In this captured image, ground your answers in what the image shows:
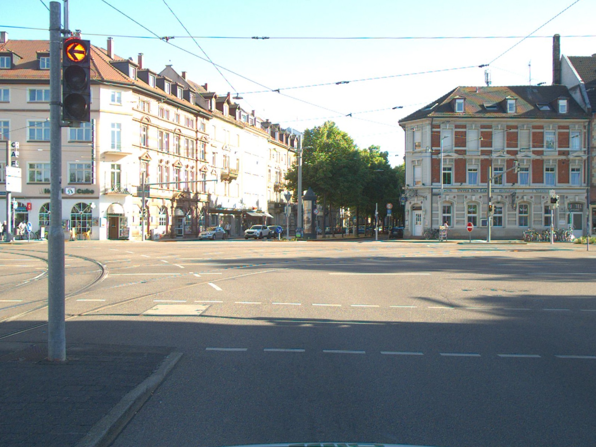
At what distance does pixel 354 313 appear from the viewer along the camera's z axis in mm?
9832

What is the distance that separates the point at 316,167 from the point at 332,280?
53626mm

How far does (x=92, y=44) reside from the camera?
20.0 ft

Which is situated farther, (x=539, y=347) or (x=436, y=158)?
(x=436, y=158)

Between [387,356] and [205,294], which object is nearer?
[387,356]

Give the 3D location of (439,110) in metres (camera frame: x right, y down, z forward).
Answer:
(13.75, -10.43, 58.22)

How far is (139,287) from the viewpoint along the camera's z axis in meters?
12.8

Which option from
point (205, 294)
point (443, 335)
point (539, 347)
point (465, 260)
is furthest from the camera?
point (465, 260)

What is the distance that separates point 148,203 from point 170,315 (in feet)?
180

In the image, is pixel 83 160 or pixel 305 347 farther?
pixel 83 160

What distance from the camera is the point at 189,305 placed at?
10269 millimetres

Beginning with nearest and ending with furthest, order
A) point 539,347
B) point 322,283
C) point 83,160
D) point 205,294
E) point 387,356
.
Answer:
point 387,356, point 539,347, point 205,294, point 322,283, point 83,160

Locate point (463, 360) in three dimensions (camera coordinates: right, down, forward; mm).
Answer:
(1835, 1451, 6671)

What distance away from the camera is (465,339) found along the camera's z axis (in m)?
7.82

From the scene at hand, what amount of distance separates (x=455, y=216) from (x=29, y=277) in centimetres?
4783

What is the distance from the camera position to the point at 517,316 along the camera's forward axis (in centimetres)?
975

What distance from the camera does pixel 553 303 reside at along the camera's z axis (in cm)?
1135

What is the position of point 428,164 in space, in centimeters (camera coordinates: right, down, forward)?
(1252, -537, 5773)

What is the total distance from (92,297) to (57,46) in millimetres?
5914

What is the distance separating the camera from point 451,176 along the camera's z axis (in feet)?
190

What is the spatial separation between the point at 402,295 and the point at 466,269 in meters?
6.75

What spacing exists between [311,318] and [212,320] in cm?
151

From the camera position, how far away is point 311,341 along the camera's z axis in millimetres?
7492
